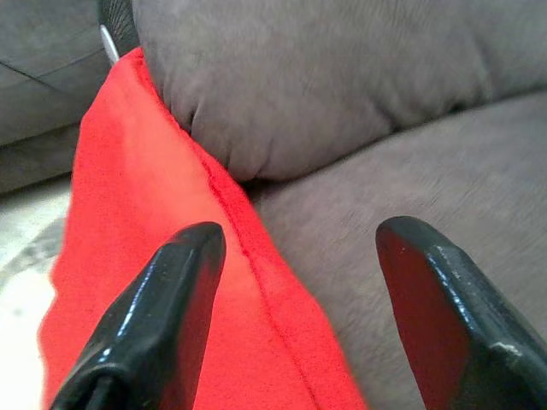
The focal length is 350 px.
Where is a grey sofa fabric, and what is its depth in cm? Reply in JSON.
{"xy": [282, 85], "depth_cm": 23.5}
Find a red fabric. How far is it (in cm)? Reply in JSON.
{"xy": [145, 183], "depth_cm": 21.3}
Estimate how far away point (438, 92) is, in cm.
26.7
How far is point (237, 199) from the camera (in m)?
0.224
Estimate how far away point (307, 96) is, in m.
0.239
